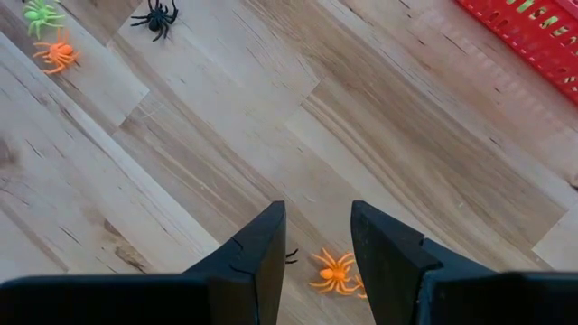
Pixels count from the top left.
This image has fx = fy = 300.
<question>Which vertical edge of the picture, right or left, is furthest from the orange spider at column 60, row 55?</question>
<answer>Right.</answer>
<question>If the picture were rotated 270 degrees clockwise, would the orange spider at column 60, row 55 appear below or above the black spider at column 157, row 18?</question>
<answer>Below.</answer>
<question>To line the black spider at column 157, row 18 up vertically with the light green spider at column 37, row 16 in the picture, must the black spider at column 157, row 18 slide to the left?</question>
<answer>Yes.</answer>
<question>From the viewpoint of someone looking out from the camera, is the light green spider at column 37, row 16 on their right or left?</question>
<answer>Left.</answer>
